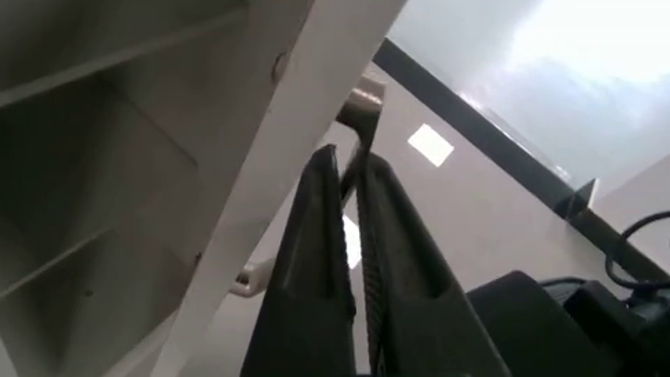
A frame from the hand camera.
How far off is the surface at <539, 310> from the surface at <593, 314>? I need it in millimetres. Just about 45 millimetres.
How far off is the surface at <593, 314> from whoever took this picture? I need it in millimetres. The camera is 304 millimetres from the surface at <593, 314>.
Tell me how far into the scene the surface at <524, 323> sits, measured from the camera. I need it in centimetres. It's 28.3 centimetres away.
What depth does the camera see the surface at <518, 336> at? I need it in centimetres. Looks like 27.7 centimetres.
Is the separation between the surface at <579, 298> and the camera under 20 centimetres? No
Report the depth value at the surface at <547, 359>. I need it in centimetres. I'd say 26.8 centimetres.
